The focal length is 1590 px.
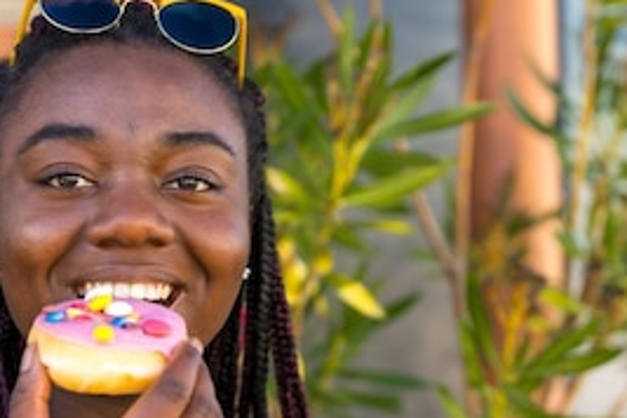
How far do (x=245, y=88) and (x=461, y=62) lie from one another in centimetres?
230

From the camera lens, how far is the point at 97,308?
1.34 metres

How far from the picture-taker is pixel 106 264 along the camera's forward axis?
1533mm

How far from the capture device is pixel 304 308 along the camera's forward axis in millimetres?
3077

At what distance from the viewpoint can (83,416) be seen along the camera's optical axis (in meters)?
1.29

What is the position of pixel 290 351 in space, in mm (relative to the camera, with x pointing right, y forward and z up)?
(-30, 2004, -180)

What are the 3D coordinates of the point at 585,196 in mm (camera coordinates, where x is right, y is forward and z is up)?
(716, 4202, 33)

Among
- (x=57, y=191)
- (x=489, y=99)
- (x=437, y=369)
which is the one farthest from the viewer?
(x=437, y=369)

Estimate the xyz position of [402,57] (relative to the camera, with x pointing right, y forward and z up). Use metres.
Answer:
(0.23, 4.20, 0.40)

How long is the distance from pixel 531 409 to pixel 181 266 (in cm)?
140

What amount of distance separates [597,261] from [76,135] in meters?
1.65

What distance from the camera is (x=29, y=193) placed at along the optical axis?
5.13 ft

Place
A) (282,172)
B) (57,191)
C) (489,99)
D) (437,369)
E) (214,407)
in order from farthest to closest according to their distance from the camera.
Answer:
(437,369) → (489,99) → (282,172) → (57,191) → (214,407)

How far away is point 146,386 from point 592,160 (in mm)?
2099

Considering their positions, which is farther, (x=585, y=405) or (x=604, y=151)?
(x=585, y=405)

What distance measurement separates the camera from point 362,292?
3.00 meters

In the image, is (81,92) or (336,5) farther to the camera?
(336,5)

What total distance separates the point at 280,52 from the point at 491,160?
1.79 feet

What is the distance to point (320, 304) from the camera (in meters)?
3.11

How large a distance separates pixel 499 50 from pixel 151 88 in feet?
6.52

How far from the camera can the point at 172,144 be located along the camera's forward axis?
1593mm

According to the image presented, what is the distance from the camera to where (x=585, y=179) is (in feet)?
10.8

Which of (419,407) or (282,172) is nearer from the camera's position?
(282,172)
